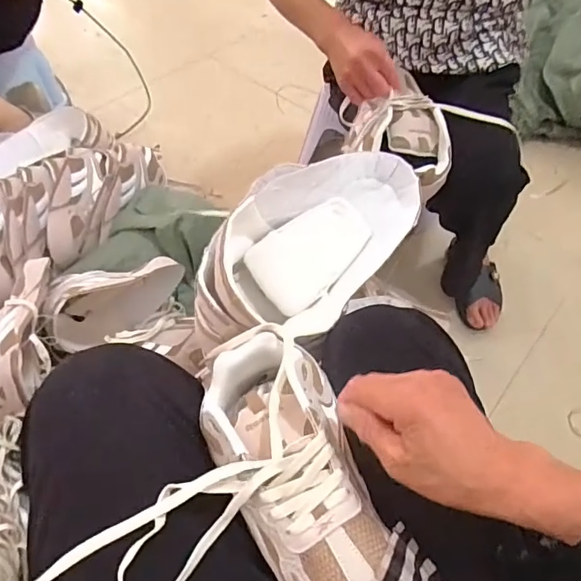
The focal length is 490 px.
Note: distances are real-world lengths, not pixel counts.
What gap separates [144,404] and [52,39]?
1.339m

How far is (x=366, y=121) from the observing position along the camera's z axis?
27.99 inches

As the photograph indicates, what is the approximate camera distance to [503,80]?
0.810 meters

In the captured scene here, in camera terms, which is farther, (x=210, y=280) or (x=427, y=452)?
(x=210, y=280)

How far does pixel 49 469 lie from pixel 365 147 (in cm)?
52.4

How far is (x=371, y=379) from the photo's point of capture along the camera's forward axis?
33.5 centimetres

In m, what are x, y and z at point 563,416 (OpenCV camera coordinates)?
(0.484, 0.223, 0.872)

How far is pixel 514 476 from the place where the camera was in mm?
293

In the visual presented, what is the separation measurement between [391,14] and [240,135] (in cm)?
58.9

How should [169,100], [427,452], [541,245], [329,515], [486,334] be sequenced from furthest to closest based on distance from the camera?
[169,100] > [541,245] > [486,334] > [329,515] > [427,452]

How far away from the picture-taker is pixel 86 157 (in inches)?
37.38

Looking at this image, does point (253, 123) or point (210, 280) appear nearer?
point (210, 280)

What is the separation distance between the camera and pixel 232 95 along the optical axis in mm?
1371

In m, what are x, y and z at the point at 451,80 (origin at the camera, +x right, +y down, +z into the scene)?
(0.273, -0.357, 0.834)

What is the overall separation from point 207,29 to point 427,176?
1.631m

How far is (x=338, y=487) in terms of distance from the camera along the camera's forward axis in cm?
34.4

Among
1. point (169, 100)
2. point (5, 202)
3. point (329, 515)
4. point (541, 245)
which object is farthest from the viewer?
point (169, 100)

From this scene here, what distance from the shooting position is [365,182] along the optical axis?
21.54 inches

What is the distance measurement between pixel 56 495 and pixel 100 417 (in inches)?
2.26

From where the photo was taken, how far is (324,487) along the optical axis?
345mm

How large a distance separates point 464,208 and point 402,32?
1.054ft

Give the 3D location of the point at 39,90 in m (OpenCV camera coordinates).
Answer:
(-0.643, -0.513, 1.262)
